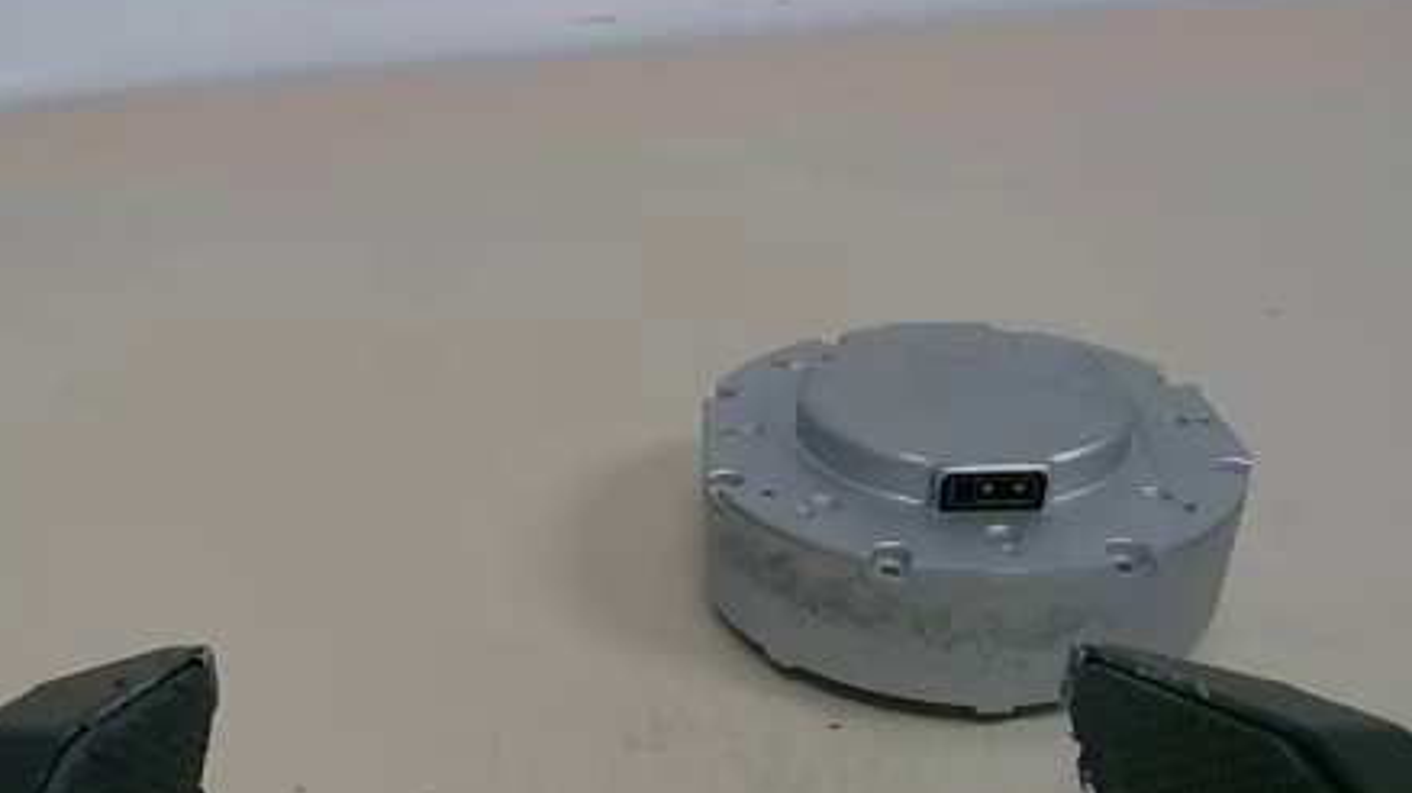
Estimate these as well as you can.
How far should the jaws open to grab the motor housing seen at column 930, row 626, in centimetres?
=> 7.7 centimetres
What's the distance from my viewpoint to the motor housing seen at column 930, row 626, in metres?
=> 0.178 metres
